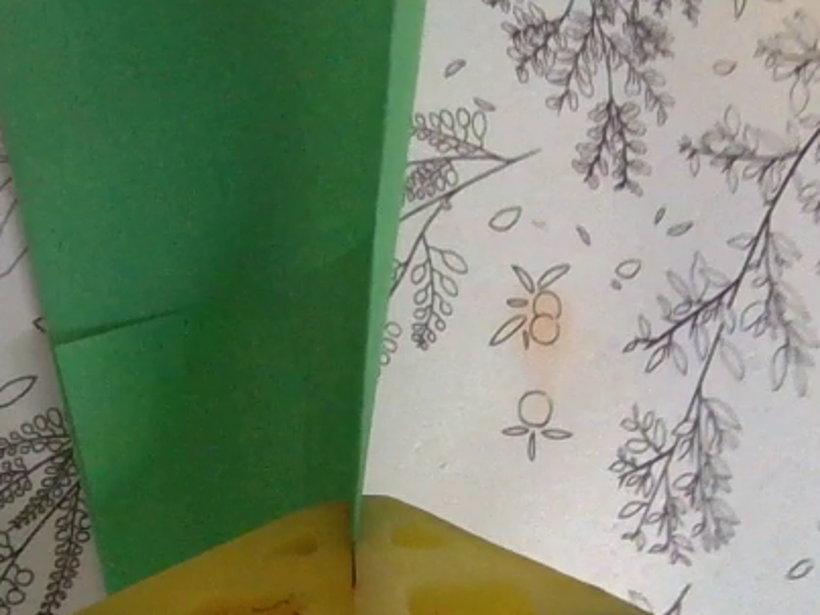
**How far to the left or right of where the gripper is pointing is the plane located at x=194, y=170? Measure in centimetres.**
2.3 centimetres left

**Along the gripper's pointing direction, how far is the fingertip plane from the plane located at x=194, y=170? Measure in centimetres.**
~4.0 centimetres

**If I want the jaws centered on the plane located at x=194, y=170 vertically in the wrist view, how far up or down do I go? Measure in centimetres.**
3.2 centimetres up

